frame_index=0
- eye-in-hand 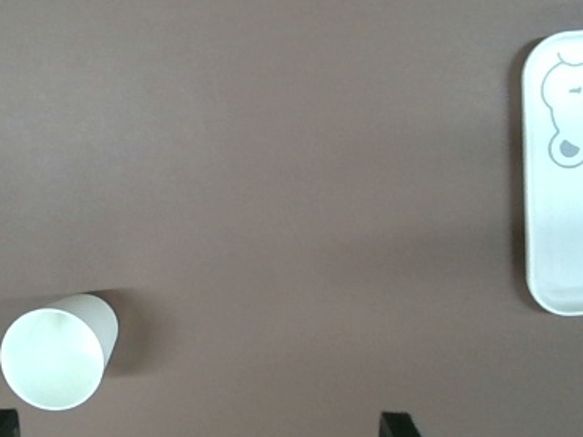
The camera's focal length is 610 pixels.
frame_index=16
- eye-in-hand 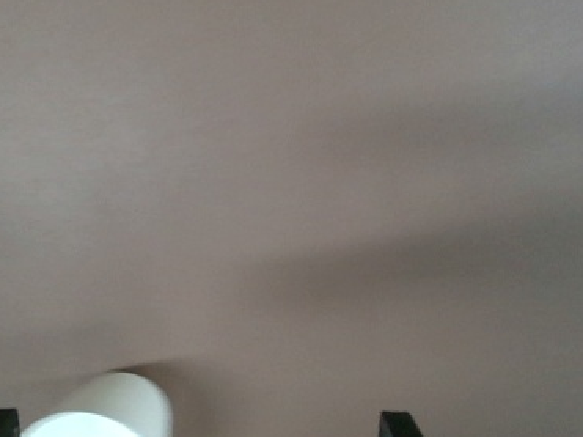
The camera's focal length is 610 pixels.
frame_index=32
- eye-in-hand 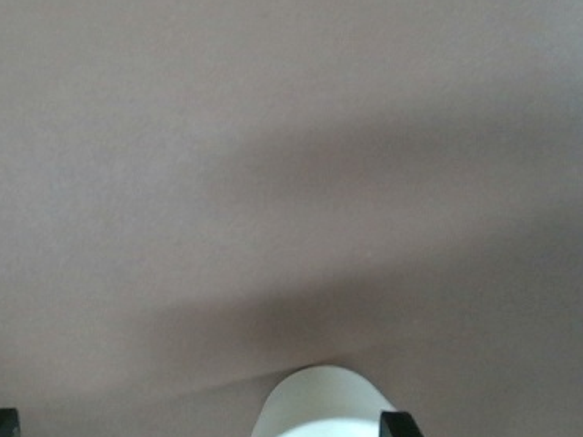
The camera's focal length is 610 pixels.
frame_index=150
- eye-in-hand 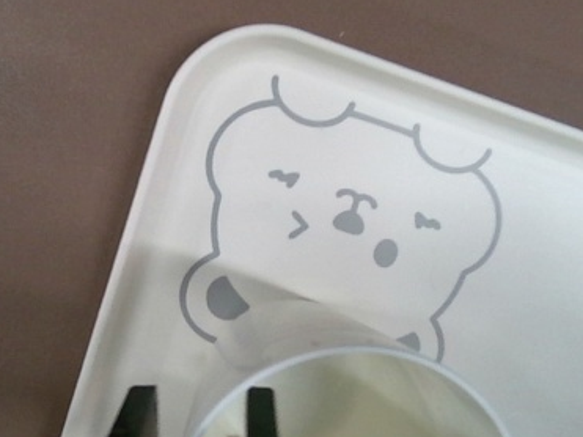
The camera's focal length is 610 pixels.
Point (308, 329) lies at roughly 0.17 m from the camera.
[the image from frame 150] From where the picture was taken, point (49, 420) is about 0.20 m away.
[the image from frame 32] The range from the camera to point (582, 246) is 0.27 m.
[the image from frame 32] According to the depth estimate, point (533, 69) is 0.26 m from the camera.
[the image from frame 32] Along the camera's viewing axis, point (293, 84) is 0.26 m out.
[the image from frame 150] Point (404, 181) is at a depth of 0.21 m.
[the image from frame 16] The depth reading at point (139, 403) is 0.32 m.
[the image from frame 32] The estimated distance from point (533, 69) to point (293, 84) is 0.10 m.
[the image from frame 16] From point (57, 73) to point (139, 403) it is 0.20 m.
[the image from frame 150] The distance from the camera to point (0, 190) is 0.19 m.
